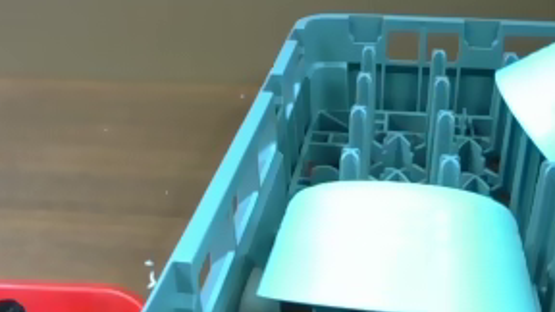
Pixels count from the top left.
**How far from the camera would you say the point at (132, 118) is?**
approximately 58.6 centimeters

**How far is the point at (245, 51) located from the point at (124, 131)?**
approximately 15.0 centimeters

**Measure the point at (257, 270) to the point at (132, 118), straight line.**
approximately 29.6 centimeters

**What's the depth to the point at (422, 68)?**
approximately 51.0 centimeters

**whats closer to the camera the point at (257, 270) or the point at (521, 270)**
the point at (521, 270)

**What distance separates the point at (78, 47) from the camera?**
approximately 65.7 centimeters

**What's the 3D distance the point at (521, 270) to the point at (422, 68)?**
approximately 29.5 centimeters

